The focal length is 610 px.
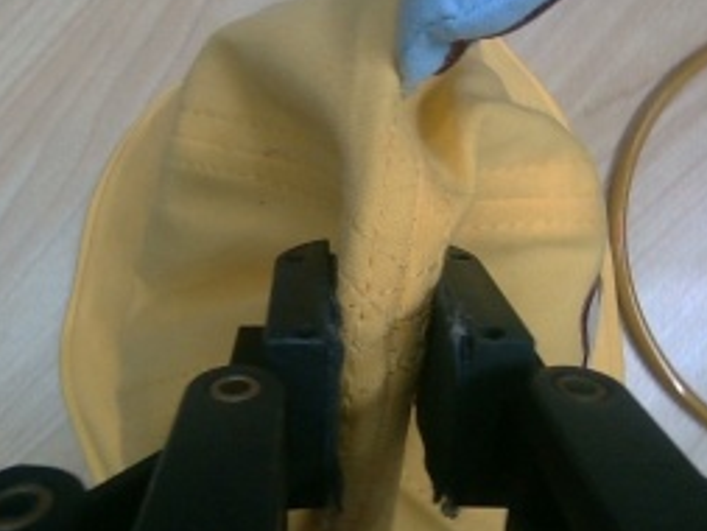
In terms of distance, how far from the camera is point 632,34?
0.223 m

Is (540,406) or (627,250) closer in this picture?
(540,406)

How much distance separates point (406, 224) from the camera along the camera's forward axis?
0.292ft

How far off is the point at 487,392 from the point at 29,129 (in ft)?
0.667

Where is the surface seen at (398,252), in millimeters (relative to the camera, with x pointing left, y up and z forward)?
(-6, 2, 89)

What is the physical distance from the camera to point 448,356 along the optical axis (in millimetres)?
81

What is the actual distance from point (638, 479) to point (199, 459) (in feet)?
0.140

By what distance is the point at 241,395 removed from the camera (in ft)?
0.237

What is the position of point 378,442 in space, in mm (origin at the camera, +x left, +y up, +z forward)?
(-4, -26, 89)

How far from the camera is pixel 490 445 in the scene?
8.1cm

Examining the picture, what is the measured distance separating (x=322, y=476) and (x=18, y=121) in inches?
7.74

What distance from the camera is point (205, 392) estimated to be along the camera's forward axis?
7.2 cm

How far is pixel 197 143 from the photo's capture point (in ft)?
0.429

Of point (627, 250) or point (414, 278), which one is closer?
point (414, 278)

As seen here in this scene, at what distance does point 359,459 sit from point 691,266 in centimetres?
17.3

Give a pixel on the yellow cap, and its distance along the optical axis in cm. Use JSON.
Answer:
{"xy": [283, 149], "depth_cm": 11.9}

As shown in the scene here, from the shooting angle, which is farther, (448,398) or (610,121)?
(610,121)

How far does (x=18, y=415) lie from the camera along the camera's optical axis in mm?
205
